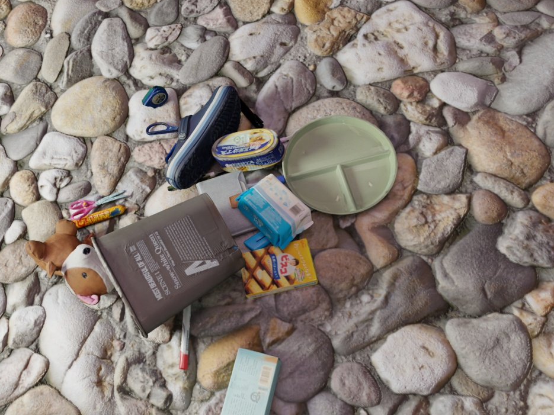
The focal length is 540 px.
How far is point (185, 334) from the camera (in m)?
1.03
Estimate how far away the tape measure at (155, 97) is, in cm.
126.9
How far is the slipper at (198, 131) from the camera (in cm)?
117.3
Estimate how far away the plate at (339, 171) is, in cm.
111.1
